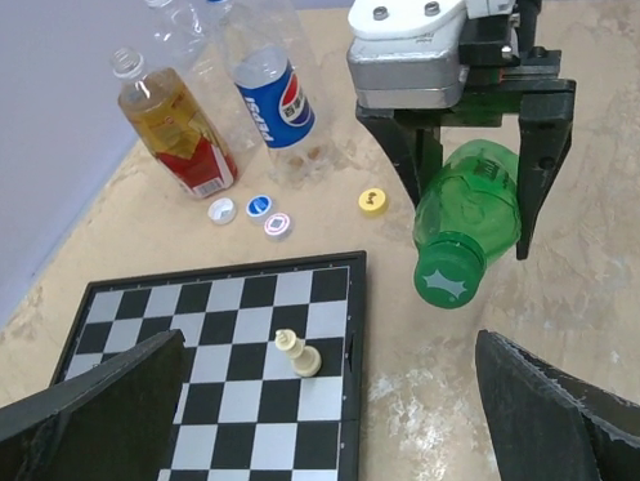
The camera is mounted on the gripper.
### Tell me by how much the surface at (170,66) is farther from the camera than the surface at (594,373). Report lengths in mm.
173 millimeters.

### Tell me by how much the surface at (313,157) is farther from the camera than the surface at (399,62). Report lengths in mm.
372 millimeters.

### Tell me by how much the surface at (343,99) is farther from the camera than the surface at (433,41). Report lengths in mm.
465 millimeters.

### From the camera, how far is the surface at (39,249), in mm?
661 millimeters.

